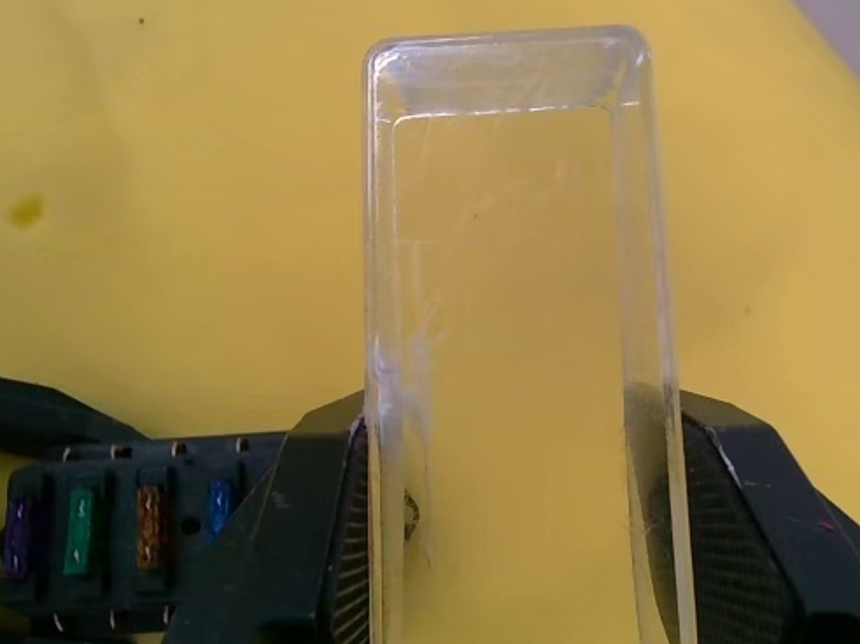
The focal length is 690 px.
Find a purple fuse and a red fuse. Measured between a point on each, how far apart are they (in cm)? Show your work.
Purple fuse: at (18, 518), depth ≈ 16.4 cm
Red fuse: at (151, 494), depth ≈ 16.7 cm
Gap in the image plane ≈ 3.2 cm
Depth gap = 16.7 − 16.4 = 0.3 cm
Total distance = √(gap in the image plane² + depth gap²) = √(3.2² + 0.3²) = 3.2 cm
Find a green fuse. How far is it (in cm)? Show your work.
Pixel: (81, 520)
Edge pixels: (76, 575), (82, 486)
Size in the image = √((82 − 76)² + (575 − 486)²) = 89 px
Actual size ≈ 2.1 cm
Depth = focal length × actual size ÷ size in the image = 690 × 2.1 ÷ 89 = 16.3 cm
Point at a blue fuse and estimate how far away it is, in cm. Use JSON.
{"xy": [221, 494], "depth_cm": 16.8}
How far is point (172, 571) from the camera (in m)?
0.17
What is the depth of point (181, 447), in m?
0.18
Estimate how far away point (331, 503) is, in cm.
6.8
